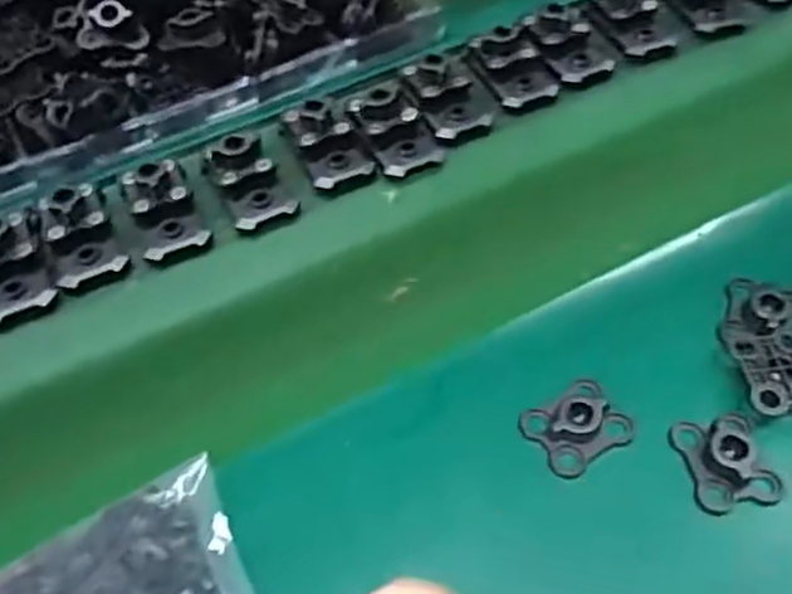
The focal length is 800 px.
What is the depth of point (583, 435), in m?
0.487
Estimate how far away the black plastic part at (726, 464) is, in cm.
48.1
